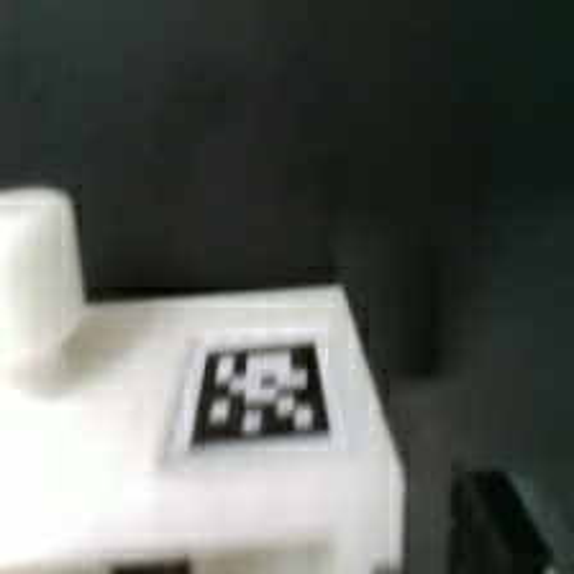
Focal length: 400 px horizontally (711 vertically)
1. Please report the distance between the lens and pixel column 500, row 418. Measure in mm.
approximately 104 millimeters
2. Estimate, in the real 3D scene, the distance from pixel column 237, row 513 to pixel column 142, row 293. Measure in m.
approximately 0.050 meters
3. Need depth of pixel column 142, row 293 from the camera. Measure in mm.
approximately 93 millimeters
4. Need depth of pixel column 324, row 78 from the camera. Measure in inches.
approximately 3.4 inches
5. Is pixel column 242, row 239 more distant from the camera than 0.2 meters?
no
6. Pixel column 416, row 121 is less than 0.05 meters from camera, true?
no
